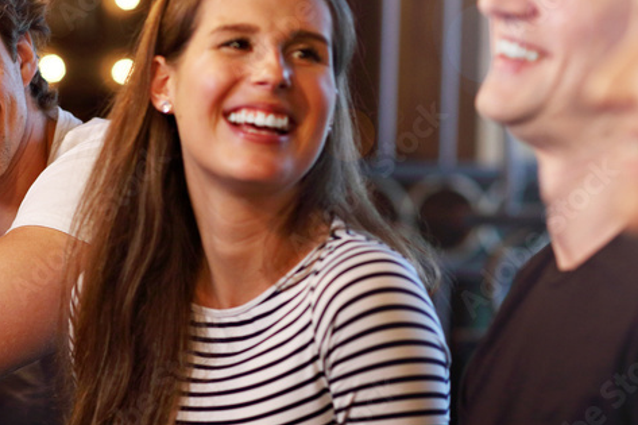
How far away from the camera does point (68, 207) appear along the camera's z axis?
6.71 feet

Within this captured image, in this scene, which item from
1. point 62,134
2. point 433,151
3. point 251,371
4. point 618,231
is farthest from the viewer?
point 433,151

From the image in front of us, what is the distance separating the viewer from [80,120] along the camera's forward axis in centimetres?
244

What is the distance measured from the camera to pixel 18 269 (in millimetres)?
1986

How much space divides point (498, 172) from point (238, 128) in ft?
9.51

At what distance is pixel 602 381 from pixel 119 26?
423 centimetres

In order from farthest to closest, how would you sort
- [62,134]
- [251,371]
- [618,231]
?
[62,134]
[251,371]
[618,231]

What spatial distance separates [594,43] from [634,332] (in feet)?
0.78

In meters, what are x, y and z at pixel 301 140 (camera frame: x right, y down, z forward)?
(-0.02, -0.09, 1.69)

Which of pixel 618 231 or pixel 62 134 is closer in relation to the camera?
pixel 618 231

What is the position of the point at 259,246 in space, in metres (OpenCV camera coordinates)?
(-0.07, 0.04, 1.72)

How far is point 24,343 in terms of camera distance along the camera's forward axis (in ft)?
6.56

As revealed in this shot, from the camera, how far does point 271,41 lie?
1.69 meters

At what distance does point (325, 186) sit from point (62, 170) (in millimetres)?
557

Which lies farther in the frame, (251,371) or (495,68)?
(251,371)

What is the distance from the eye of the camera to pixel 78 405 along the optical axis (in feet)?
5.80

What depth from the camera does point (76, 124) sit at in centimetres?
238

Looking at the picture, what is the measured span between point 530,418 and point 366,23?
148 inches

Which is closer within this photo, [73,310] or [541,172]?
[541,172]

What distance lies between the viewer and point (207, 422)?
167 cm

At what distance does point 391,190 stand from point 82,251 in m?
2.58

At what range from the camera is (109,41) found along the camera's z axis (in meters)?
5.13

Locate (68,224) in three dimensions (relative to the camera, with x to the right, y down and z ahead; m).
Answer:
(-0.37, 0.02, 2.03)
